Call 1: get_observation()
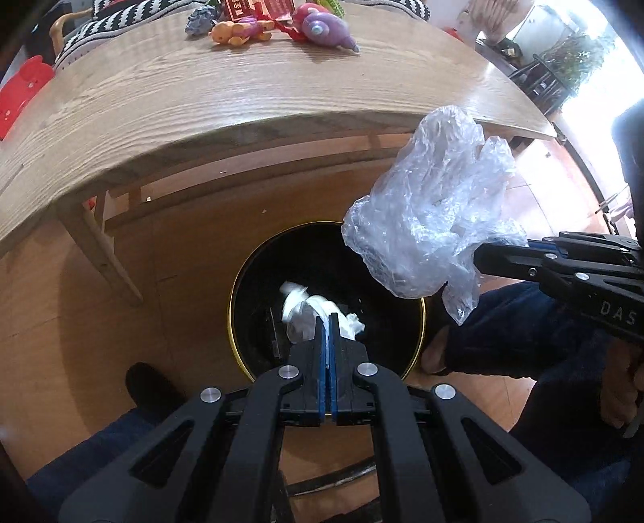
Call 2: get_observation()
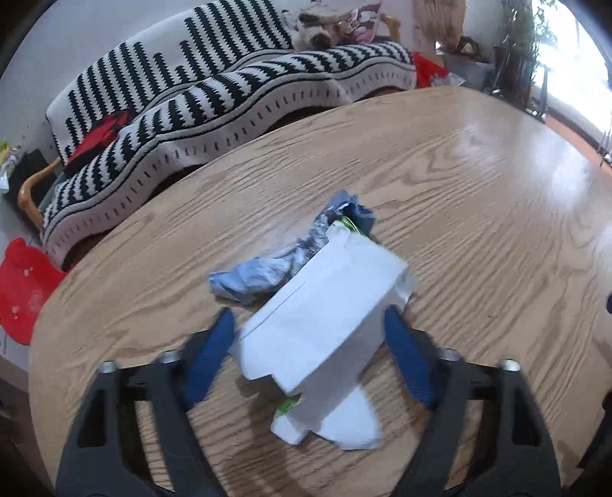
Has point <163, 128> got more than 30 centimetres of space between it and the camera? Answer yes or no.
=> Yes.
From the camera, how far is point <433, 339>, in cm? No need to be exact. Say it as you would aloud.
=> Twelve centimetres.
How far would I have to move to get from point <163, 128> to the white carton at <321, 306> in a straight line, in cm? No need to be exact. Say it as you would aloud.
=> Sixty-eight centimetres.
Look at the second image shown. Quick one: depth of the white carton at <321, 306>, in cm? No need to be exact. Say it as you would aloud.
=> Eleven centimetres.
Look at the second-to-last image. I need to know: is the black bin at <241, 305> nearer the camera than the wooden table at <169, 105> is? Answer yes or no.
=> No.
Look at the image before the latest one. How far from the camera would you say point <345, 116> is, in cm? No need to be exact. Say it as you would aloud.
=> Fourteen centimetres.
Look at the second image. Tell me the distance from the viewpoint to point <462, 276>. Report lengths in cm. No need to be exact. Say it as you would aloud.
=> Fourteen centimetres.
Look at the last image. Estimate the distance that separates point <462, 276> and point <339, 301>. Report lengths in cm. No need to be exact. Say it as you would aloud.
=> Ten centimetres.
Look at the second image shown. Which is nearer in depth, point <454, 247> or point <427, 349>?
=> Point <427, 349>.
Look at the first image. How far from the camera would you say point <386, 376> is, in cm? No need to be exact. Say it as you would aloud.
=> Seven centimetres.
